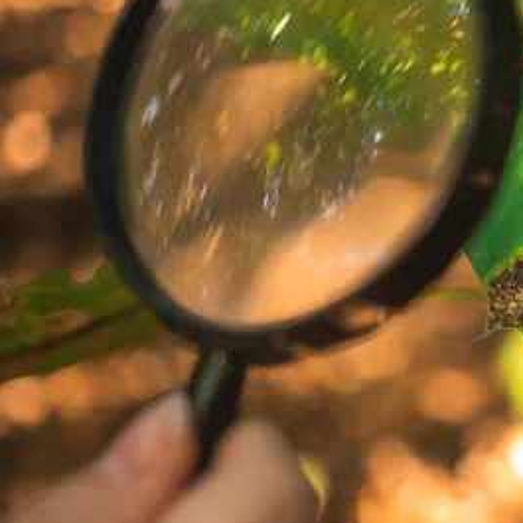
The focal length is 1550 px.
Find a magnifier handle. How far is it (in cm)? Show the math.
Location: (214, 399)
Edge pixels: (200, 474), (222, 350)
Apparent size = sqrt((222 - 200)**2 + (474 - 350)**2) = 126 px
Real size ~ 2.0 cm
Depth = focal length * real size / apparent size = 1550 * 2.0 / 126 = 24.6 cm
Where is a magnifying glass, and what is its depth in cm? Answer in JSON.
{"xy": [298, 115], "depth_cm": 27.9}
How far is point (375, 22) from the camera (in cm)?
27.9
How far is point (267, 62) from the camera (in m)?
0.28
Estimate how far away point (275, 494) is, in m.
0.23
